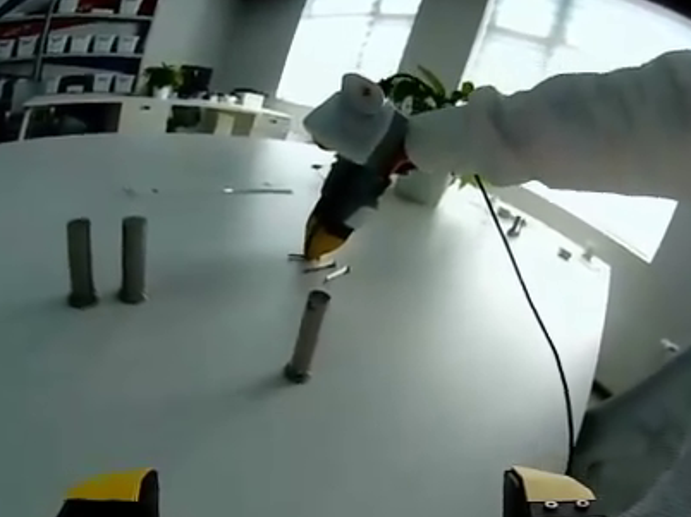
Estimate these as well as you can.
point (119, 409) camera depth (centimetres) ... 16.2
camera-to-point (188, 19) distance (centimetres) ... 414.0
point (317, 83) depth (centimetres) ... 373.3
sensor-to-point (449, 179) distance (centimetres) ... 92.2
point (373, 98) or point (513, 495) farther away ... point (373, 98)
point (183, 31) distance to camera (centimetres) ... 418.7
